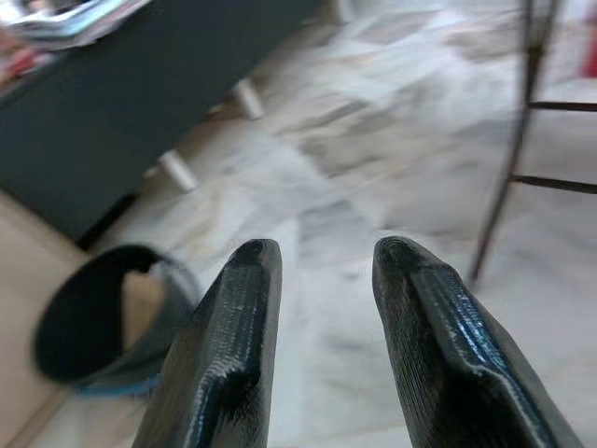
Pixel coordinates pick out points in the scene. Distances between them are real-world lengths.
the spot at pixel column 80, row 317 → the spot at pixel column 85, row 57 length	583 mm
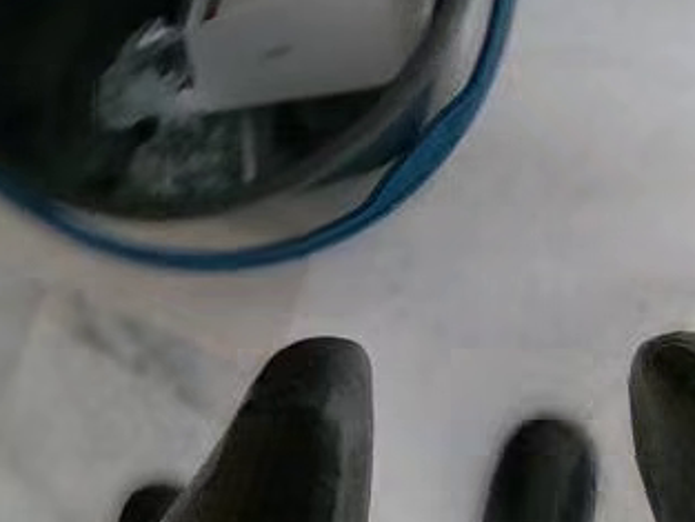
the spot at pixel column 673, row 247 → the spot at pixel column 96, row 389 length	445 mm
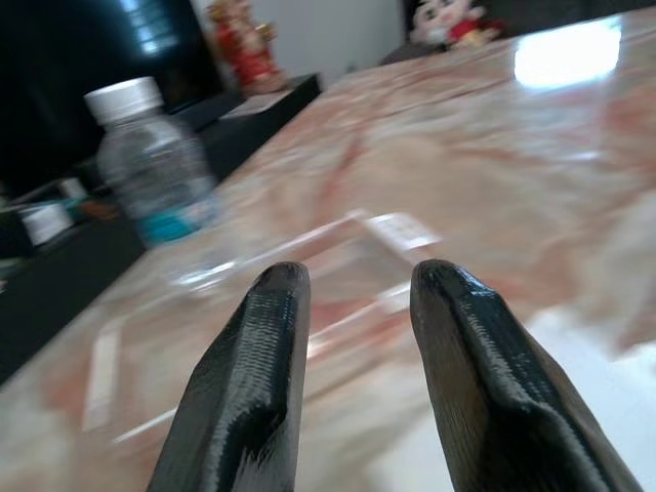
the spot at pixel column 627, row 349 → the spot at pixel column 115, row 391 length	249 mm
